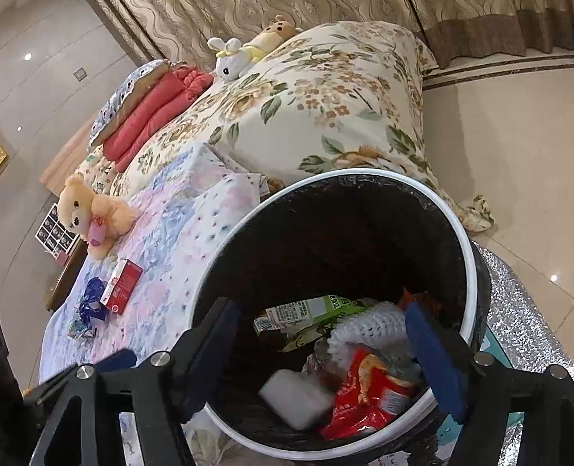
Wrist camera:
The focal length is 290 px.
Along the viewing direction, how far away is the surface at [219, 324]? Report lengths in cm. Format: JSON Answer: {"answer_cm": 9.9}
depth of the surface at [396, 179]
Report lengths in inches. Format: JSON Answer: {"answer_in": 7.1}
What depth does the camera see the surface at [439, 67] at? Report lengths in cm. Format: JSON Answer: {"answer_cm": 116.4}
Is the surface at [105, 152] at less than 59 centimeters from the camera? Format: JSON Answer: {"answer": false}
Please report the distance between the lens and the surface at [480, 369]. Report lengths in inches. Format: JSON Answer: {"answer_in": 2.4}
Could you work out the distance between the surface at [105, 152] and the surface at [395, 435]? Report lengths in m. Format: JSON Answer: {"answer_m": 1.532}
